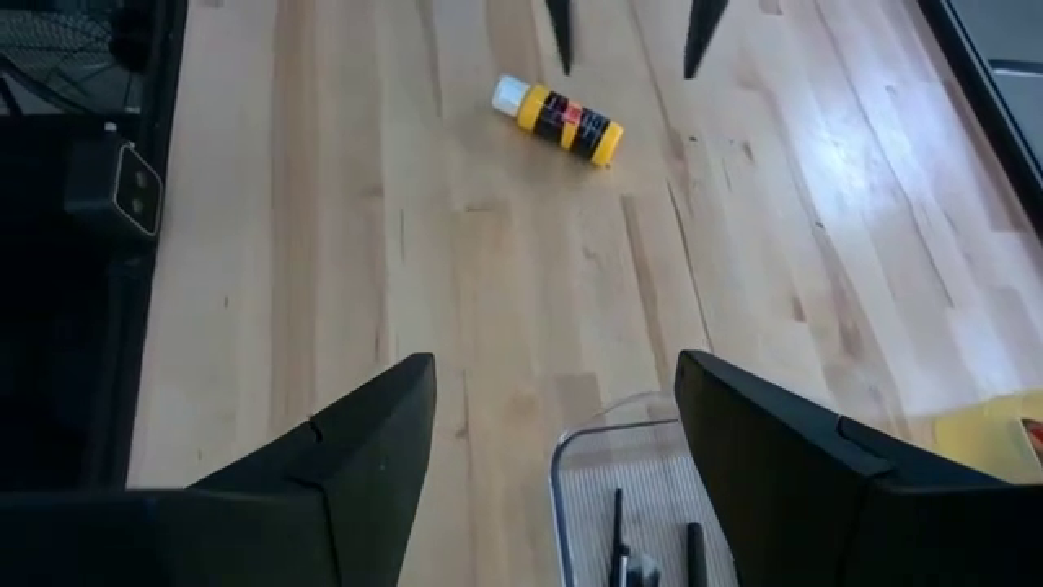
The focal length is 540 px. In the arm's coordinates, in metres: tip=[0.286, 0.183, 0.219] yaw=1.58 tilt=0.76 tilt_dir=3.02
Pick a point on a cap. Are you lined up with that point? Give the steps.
Cap: pixel (512, 88)
Spot straight below the gripper: (491, 465)
Error right in the image: about 0.007 m
Error up in the image: about 0.265 m
Image right, in the arm's axes = (cos(yaw), sin(yaw)) = (cos(1.58), sin(1.58)) = (-0.009, 1.000)
Image up, in the arm's axes = (-sin(yaw), cos(yaw)) = (-1.000, -0.009)
Move = error right * image right + error up * image up = 0.007 * (-0.009, 1.000) + 0.265 * (-1.000, -0.009) = (-0.265, 0.005) m
Goal = tip + move = (0.286, 0.183) + (-0.265, 0.005) = (0.021, 0.188) m
Length of the move = sqrt((-0.265)^2 + 0.005^2) = 0.265 m
Lined up (within 0.02 m)? 0.265 >= 0.02, so no
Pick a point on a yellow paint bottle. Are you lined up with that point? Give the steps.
Yellow paint bottle: pixel (548, 114)
Spot straight below the gripper: (491, 465)
Error right in the image: about 0.034 m
Error up in the image: about 0.244 m
Image right, in the arm's axes = (cos(yaw), sin(yaw)) = (cos(1.58), sin(1.58)) = (-0.009, 1.000)
Image up, in the arm's axes = (-sin(yaw), cos(yaw)) = (-1.000, -0.009)
Move = error right * image right + error up * image up = 0.034 * (-0.009, 1.000) + 0.244 * (-1.000, -0.009) = (-0.244, 0.032) m
Goal = tip + move = (0.286, 0.183) + (-0.244, 0.032) = (0.042, 0.215) m
Length of the move = sqrt((-0.244)^2 + 0.032^2) = 0.246 m
Lined up (within 0.02 m)? 0.246 >= 0.02, so no
